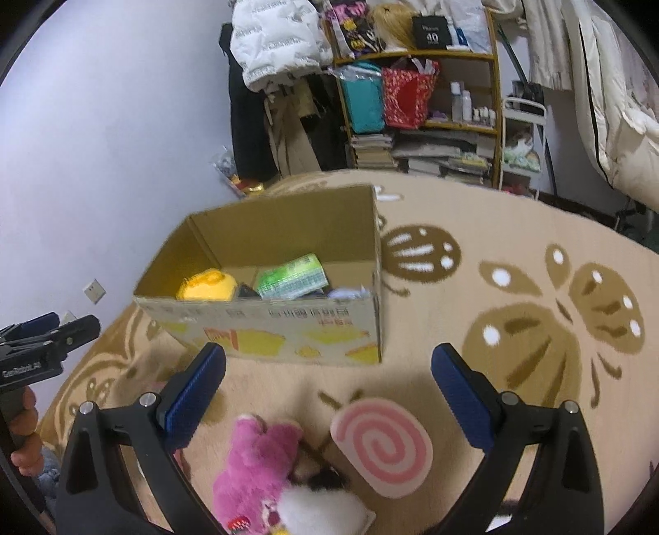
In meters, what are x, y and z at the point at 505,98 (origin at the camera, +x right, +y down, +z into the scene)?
(0.669, -0.660, 0.610)

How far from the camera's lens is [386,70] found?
739mm

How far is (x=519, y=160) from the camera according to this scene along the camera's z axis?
727 millimetres

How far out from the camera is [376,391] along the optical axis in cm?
21.1

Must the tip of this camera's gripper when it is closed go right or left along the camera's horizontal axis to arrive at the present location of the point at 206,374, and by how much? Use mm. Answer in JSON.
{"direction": "left", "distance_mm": 48}

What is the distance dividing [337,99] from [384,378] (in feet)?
4.270

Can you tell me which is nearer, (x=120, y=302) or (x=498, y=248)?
(x=498, y=248)

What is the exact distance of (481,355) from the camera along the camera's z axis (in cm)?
20.6

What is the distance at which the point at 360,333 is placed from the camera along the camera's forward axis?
0.185m

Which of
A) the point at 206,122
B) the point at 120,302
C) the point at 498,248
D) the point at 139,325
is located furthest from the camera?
the point at 206,122

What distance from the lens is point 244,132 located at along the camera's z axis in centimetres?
97.5

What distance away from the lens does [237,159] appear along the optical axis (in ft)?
3.492

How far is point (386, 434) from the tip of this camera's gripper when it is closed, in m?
0.081

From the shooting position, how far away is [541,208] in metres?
0.346

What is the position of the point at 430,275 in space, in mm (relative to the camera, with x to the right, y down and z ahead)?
(123, 4, 289)

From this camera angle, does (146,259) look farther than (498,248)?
Yes

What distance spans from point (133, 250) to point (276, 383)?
1.120 meters

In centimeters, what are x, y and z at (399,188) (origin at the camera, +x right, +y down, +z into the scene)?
(13.9, -16.6, 46.7)

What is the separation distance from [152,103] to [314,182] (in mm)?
956

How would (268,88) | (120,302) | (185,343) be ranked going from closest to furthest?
1. (185,343)
2. (268,88)
3. (120,302)

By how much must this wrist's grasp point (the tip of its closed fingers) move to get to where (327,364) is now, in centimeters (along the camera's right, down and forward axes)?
(-0.3, 5.5, 11.2)

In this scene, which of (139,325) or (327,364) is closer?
(327,364)

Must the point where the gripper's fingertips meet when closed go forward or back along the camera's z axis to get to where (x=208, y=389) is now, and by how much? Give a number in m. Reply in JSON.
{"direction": "back", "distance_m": 0.046}

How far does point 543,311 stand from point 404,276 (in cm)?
18.2

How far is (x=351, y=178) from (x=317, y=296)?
36.7 cm

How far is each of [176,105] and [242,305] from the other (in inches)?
49.20

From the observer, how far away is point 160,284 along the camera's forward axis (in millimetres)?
250
